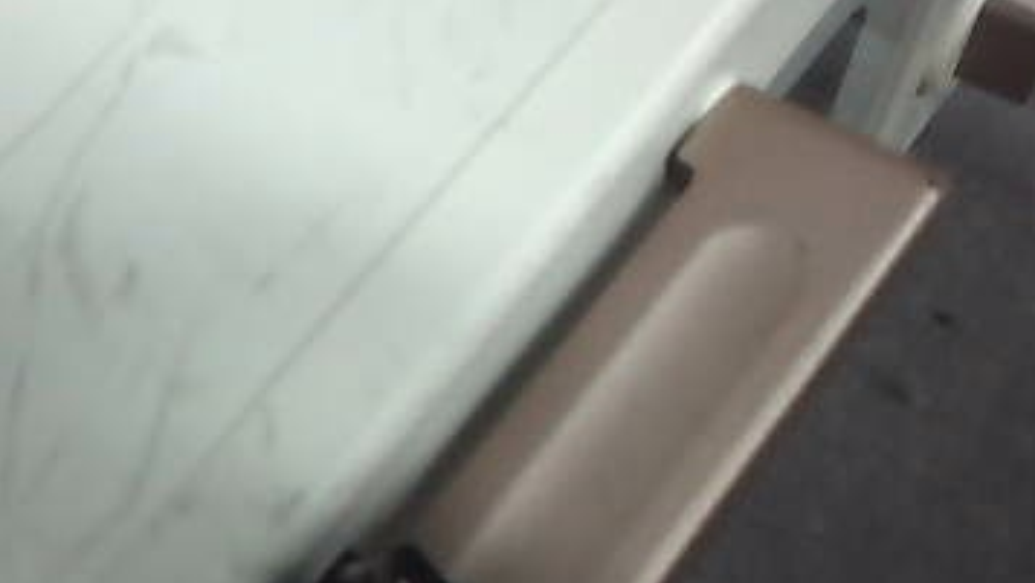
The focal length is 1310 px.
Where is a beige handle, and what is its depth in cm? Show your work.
Position in the image: (563, 517)
Edges: (577, 314), (758, 446)
Span in the image = sqrt((758 - 577)**2 + (446 - 314)**2) = 224 px
Real span ~ 2.3 cm
Depth = focal length * real span / span in the image = 1310 * 2.3 / 224 = 13.5 cm
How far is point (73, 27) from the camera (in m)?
0.149
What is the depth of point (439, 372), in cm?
12.7
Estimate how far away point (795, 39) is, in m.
0.166
